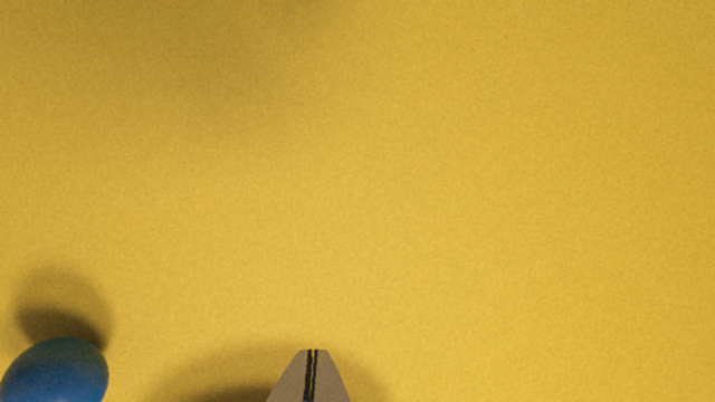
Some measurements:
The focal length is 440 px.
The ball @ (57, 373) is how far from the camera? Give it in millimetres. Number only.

189

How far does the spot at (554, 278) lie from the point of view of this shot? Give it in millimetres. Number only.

259

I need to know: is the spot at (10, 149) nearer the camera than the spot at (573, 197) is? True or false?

True.

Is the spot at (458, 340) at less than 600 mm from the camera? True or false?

True.

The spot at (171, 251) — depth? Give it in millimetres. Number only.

209

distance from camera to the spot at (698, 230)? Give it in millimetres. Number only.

263

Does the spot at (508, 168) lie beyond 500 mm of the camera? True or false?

False.

